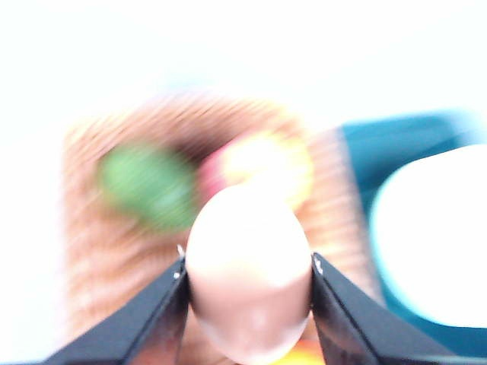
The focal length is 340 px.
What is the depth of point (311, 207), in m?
0.270
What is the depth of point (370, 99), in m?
0.372
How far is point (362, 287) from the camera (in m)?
0.313
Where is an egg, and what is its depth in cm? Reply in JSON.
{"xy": [249, 254], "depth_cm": 10.2}
